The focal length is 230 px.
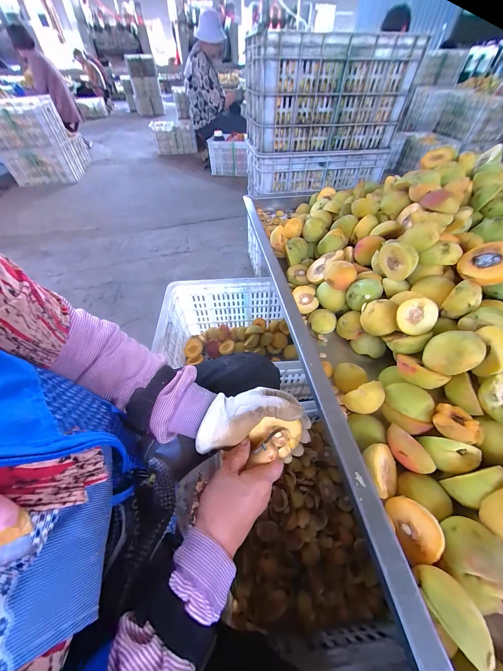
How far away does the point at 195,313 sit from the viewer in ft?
2.89

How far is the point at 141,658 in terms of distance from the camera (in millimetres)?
157

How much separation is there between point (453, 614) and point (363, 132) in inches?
46.34

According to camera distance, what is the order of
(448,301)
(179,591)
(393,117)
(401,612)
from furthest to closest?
(393,117) > (448,301) > (401,612) > (179,591)

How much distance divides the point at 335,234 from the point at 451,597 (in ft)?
1.95

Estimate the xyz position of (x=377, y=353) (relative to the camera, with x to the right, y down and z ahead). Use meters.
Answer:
(0.227, 0.032, 0.420)

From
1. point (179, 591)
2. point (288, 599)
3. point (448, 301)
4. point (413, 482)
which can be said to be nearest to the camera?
point (179, 591)

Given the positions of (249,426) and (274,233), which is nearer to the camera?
(249,426)

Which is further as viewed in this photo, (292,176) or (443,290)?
(292,176)

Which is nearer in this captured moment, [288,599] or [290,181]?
[288,599]

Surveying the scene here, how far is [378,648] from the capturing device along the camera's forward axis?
31.7cm

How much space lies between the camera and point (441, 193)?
1.522 feet

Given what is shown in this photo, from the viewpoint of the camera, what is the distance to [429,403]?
1.009 feet

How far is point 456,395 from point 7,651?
0.44 metres

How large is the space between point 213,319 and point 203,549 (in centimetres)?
76.4

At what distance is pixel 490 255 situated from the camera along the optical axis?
34.9 cm

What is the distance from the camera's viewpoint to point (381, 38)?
2.237ft

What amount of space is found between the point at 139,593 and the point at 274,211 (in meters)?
0.95

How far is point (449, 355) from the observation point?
12.05 inches

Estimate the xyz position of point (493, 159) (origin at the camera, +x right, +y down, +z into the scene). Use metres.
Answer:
(0.569, -0.415, 0.549)

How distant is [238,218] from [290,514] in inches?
68.29

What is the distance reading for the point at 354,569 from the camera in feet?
1.36

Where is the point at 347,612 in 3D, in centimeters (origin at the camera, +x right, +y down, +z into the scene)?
(16.4, 47.2, 39.8)
